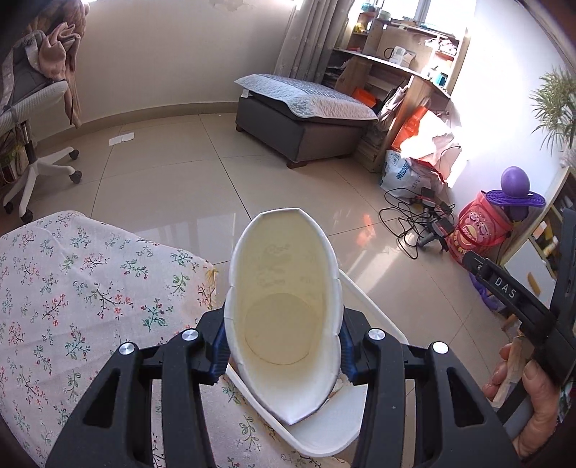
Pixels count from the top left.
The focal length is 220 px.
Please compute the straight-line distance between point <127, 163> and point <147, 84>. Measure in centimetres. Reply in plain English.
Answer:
Point <127, 163> and point <147, 84> are 75.8 centimetres apart.
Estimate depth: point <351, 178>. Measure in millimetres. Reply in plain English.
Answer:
Looking through the camera, point <351, 178> is about 1148 millimetres away.
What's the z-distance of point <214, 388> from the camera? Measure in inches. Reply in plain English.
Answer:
The range from the camera to point <214, 388> is 7.1 inches.
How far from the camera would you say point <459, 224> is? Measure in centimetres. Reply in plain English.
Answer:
From the lens, point <459, 224> is about 88.5 centimetres away.
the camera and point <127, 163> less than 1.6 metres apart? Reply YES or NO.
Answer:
YES.
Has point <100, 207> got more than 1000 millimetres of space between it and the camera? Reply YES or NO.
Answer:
NO.
